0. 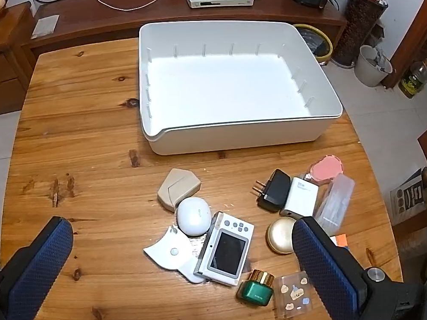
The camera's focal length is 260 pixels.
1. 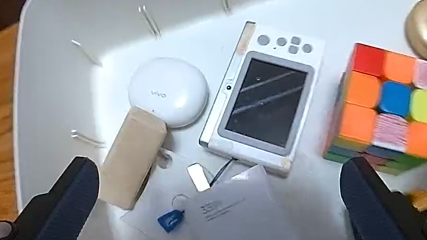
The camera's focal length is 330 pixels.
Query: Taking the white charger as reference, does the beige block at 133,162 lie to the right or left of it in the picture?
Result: left
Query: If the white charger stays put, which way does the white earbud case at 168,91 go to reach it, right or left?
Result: right
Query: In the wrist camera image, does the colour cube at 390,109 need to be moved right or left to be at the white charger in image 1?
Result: left
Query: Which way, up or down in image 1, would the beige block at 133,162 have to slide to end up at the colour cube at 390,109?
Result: up
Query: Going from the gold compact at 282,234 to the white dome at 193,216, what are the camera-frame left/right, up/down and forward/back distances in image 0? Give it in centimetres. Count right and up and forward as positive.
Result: [-12.1, 2.9, 1.0]
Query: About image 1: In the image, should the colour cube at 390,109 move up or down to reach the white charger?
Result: down
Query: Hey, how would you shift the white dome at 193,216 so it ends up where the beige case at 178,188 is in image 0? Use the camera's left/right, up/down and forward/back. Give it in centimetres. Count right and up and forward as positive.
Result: [-2.0, 3.4, 1.9]
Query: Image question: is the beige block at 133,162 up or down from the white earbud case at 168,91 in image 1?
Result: down
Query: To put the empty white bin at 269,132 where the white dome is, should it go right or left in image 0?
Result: left
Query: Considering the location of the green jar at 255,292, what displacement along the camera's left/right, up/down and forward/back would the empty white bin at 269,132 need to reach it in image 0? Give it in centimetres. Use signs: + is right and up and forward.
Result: [-3.8, -19.3, -9.3]
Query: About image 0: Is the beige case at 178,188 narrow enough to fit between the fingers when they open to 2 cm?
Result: no
